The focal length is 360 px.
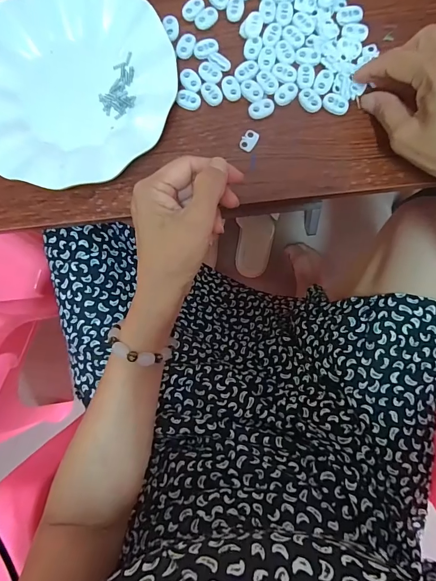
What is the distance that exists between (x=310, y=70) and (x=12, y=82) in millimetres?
275

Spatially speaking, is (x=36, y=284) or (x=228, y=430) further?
(x=36, y=284)

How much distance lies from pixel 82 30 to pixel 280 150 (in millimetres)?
215

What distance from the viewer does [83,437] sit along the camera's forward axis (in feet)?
0.988

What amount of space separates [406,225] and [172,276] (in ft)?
0.973

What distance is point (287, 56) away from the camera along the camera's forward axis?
1.013 ft

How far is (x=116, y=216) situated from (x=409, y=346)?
0.331 metres

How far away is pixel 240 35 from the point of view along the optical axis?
312 millimetres

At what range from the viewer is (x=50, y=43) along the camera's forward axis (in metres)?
0.320

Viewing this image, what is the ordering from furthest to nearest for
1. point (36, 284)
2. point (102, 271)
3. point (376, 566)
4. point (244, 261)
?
point (244, 261) → point (36, 284) → point (102, 271) → point (376, 566)

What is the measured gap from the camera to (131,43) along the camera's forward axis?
307 millimetres

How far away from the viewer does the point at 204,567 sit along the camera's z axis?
222 mm

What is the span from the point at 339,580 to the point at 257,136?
319 mm

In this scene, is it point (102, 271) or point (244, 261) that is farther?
point (244, 261)

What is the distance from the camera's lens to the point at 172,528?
329mm

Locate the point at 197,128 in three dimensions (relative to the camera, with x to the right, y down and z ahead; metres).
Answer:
(-0.019, -0.150, 0.319)

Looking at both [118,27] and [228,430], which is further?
[228,430]

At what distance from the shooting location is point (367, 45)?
0.308 metres

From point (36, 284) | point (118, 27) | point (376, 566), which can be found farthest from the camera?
point (36, 284)

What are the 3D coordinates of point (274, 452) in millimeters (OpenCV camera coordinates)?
(58, 167, 380)

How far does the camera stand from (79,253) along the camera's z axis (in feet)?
1.393

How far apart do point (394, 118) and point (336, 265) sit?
525 millimetres

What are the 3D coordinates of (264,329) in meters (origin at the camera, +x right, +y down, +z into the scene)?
(0.067, 0.056, 0.525)
